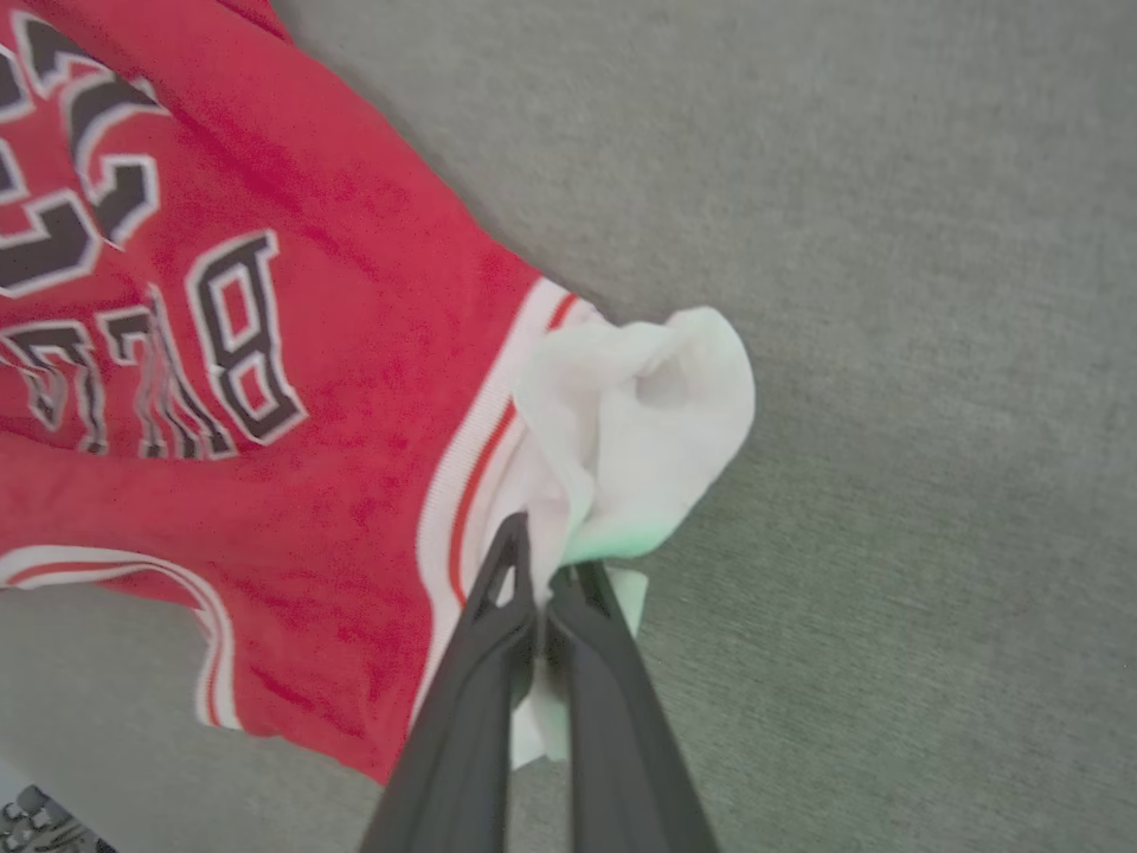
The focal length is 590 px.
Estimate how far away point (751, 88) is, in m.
0.176
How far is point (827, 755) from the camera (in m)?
0.152
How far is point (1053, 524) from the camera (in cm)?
14.2
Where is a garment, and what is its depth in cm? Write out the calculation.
Pixel: (203, 324)
Edge pixels: (82, 581), (314, 61)
Span in pixels = √((314 − 82)² + (581 − 61)²) = 569 px
Physical span ≈ 18.4 cm
Distance from the camera = focal length × physical span ÷ span in pixels = 590 × 18.4 ÷ 569 = 19.1 cm
